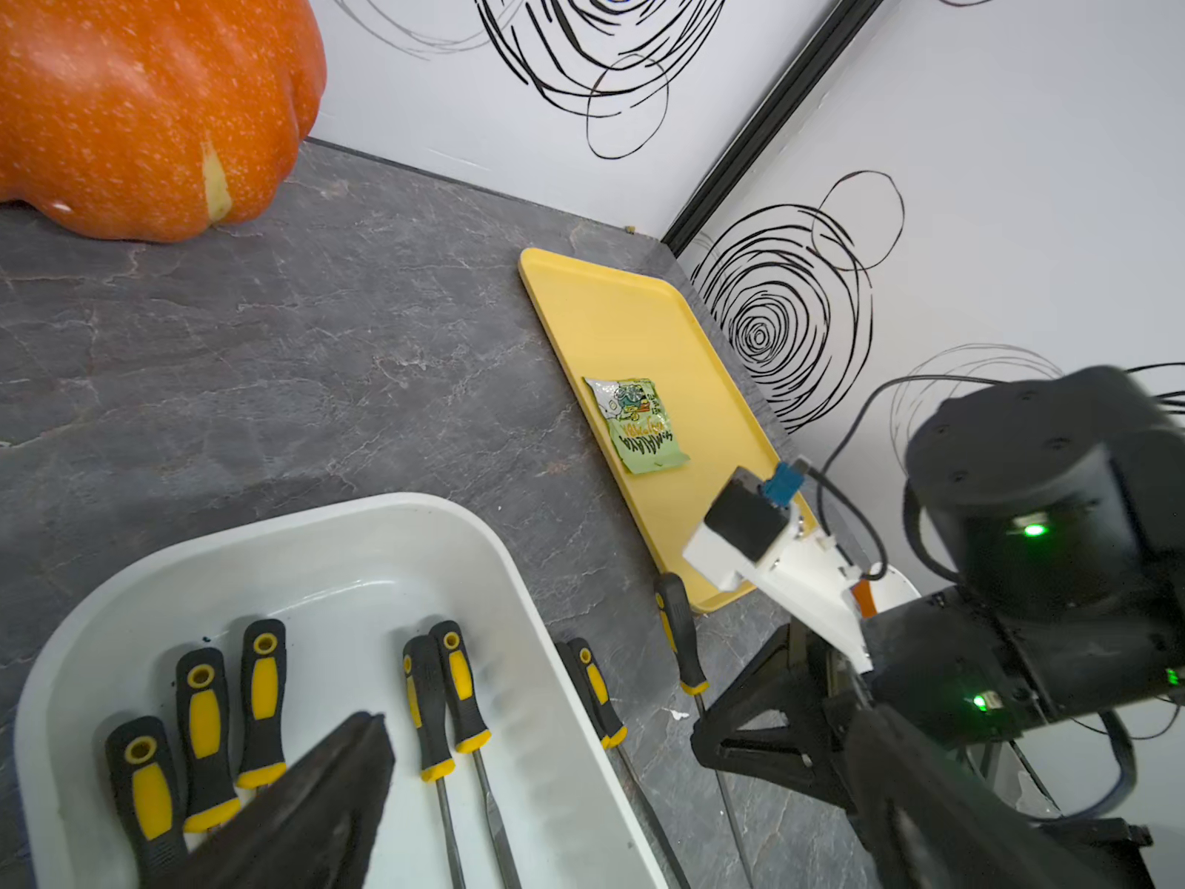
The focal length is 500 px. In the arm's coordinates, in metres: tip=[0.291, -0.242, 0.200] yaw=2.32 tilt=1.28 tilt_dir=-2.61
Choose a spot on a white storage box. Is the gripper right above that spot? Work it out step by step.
White storage box: pixel (364, 569)
Spot straight below the gripper: (354, 844)
Gap right in the image ≈ -0.034 m (as if seen from straight overhead; perspective puts the point's pixel right of the landing spot)
Gap up in the image ≈ 0.104 m
Image right, in the arm's axes = (cos(yaw), sin(yaw)) = (cos(2.32), sin(2.32)) = (-0.681, 0.732)
Image up, in the arm's axes = (-sin(yaw), cos(yaw)) = (-0.732, -0.681)
Move = gap right · image right + gap up · image up = -0.034 · (-0.681, 0.732) + 0.104 · (-0.732, -0.681) = (-0.053, -0.096) m
Goal = tip + move = (0.291, -0.242) + (-0.053, -0.096) = (0.238, -0.338) m
Distance to move = √((-0.053)² + (-0.096)²) = 0.110 m
Lined up (within 0.02 m)? 0.110 ≥ 0.02, so no
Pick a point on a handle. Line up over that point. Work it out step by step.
Handle: pixel (201, 683)
Spot straight below the gripper: (354, 844)
Gap right in the image ≈ -0.077 m
Gap up in the image ≈ 0.043 m
Image right, in the arm's axes = (cos(yaw), sin(yaw)) = (cos(2.32), sin(2.32)) = (-0.681, 0.732)
Image up, in the arm's axes = (-sin(yaw), cos(yaw)) = (-0.732, -0.681)
Move = gap right · image right + gap up · image up = -0.077 · (-0.681, 0.732) + 0.043 · (-0.732, -0.681) = (0.021, -0.086) m
Goal = tip + move = (0.291, -0.242) + (0.021, -0.086) = (0.312, -0.328) m
Distance to move = √(0.021² + (-0.086)²) = 0.089 m
Lined up to begin with (within 0.02 m)? 0.089 ≥ 0.02, so no
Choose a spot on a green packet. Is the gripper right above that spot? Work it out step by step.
Green packet: pixel (641, 430)
Spot straight below the gripper: (354, 844)
Gap right in the image ≈ 0.155 m
Gap up in the image ≈ 0.306 m
Image right, in the arm's axes = (cos(yaw), sin(yaw)) = (cos(2.32), sin(2.32)) = (-0.681, 0.732)
Image up, in the arm's axes = (-sin(yaw), cos(yaw)) = (-0.732, -0.681)
Move = gap right · image right + gap up · image up = 0.155 · (-0.681, 0.732) + 0.306 · (-0.732, -0.681) = (-0.330, -0.095) m
Goal = tip + move = (0.291, -0.242) + (-0.330, -0.095) = (-0.039, -0.337) m
Distance to move = √((-0.330)² + (-0.095)²) = 0.343 m
Lined up (within 0.02 m)? 0.343 ≥ 0.02, so no
